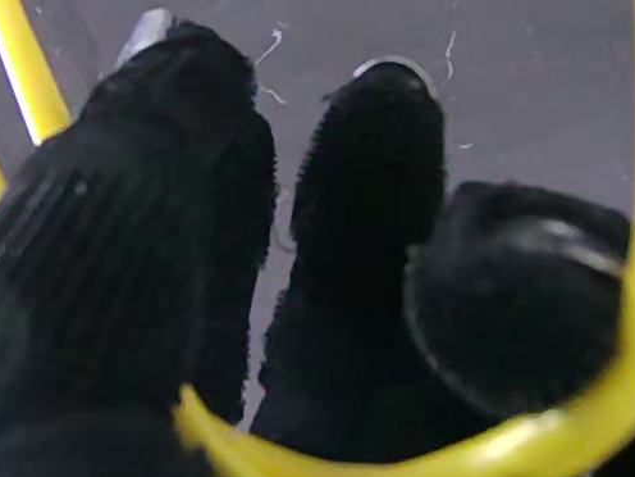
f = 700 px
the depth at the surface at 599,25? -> 43.2 centimeters
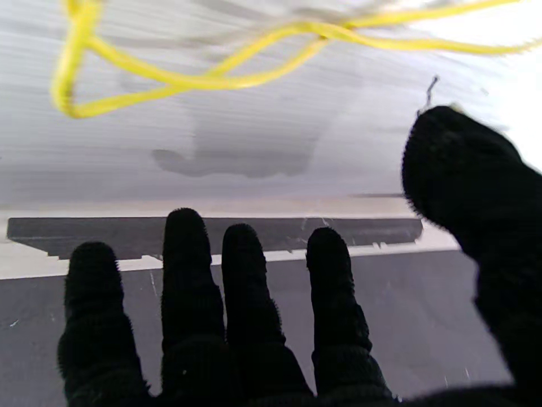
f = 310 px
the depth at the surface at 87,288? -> 11.4 centimeters
